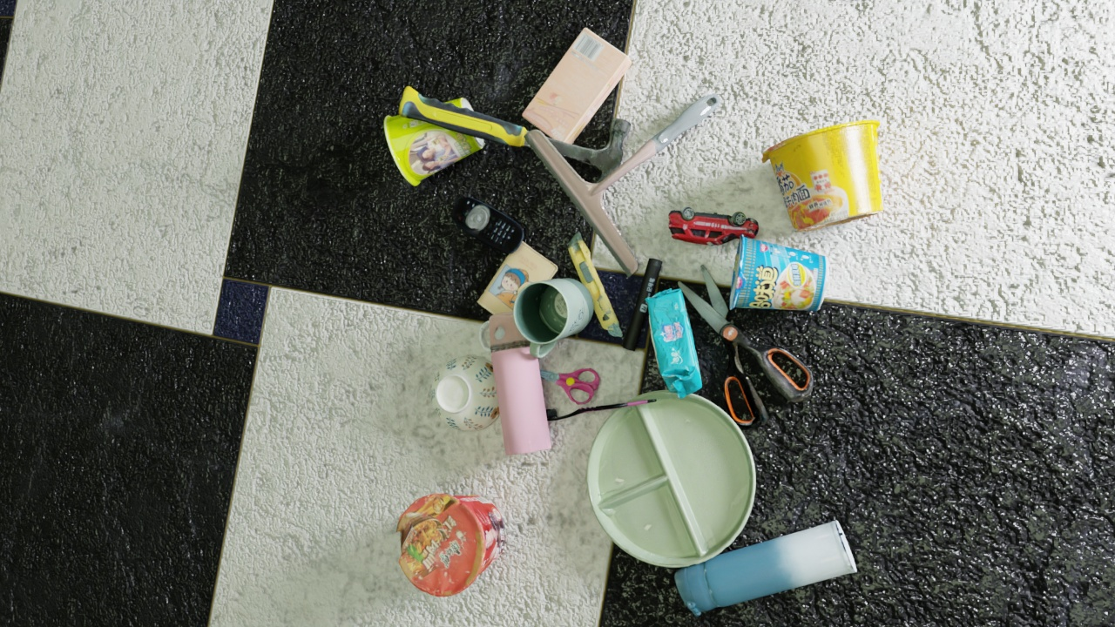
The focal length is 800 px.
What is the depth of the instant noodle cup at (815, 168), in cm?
98.6
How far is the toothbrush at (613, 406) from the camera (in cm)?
110.8
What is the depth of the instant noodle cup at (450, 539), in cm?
112.9
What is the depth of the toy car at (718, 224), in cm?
106.8
